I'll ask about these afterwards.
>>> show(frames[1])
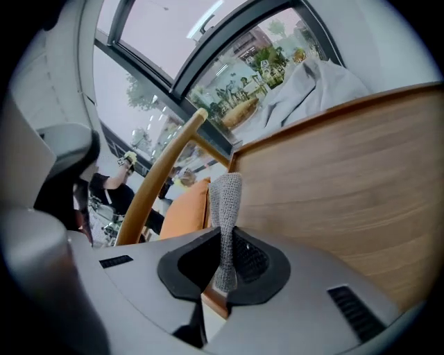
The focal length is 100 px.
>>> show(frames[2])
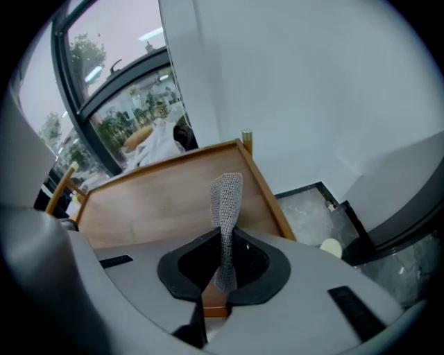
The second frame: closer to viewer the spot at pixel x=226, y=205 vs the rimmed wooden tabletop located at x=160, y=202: The spot at pixel x=226, y=205.
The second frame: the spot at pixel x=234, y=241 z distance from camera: 93 millimeters.
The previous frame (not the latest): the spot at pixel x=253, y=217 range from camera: 140 millimeters.
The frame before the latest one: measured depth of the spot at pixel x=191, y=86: 557 millimeters.
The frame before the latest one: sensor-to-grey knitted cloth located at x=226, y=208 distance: 104 millimeters.
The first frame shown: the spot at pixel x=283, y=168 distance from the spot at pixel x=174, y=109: 796 millimeters.
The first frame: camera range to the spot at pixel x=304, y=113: 280 millimeters.
